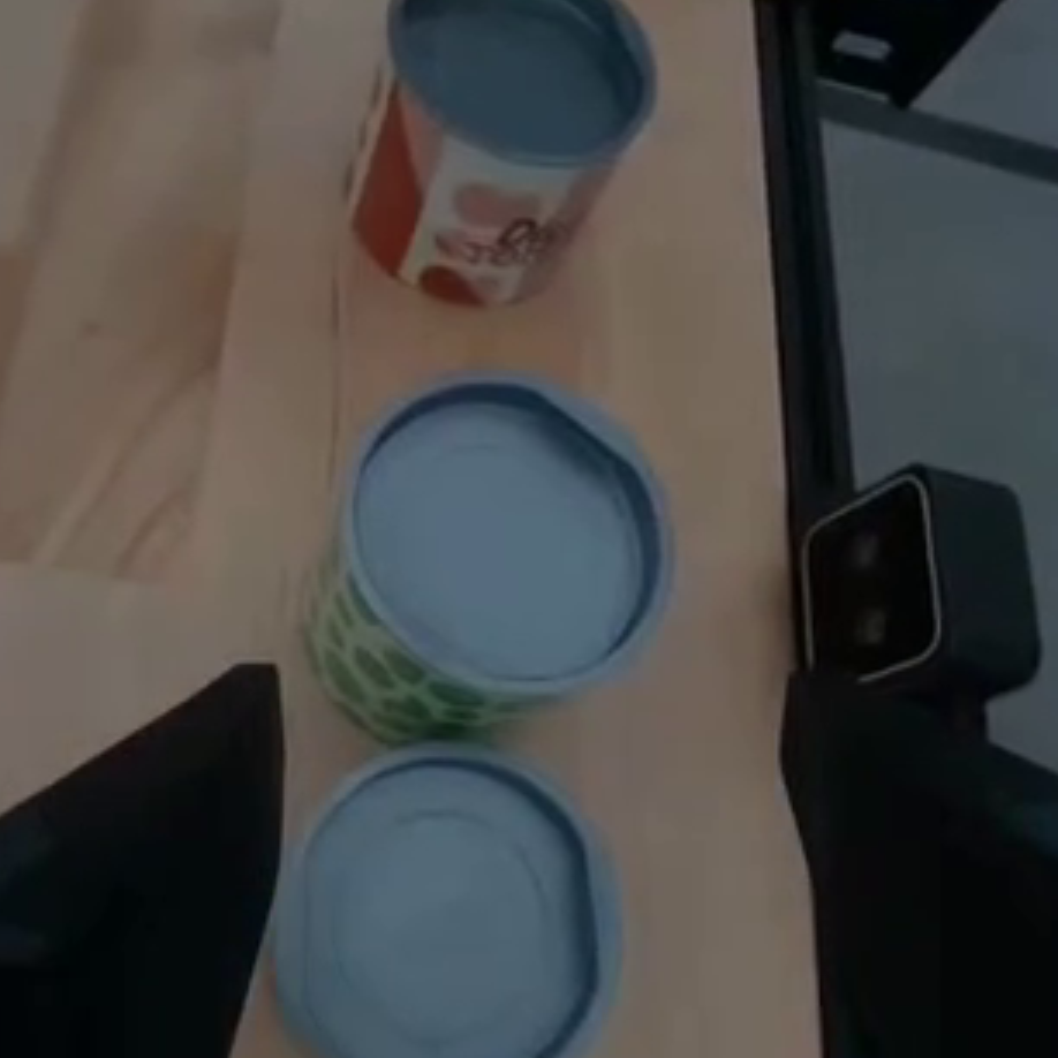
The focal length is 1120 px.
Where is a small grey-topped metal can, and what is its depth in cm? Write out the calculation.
Position in the image: (492, 586)
Endpoints: (400, 405), (547, 699)
Apparent size = sqrt((547 - 400)^2 + (699 - 405)^2) = 329 px
Physical size ≈ 6.1 cm
Depth = focal length * physical size / apparent size = 1120 * 6.1 / 329 = 20.8 cm
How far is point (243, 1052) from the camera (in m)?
0.21
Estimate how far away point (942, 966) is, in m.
0.08
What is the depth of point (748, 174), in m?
0.34
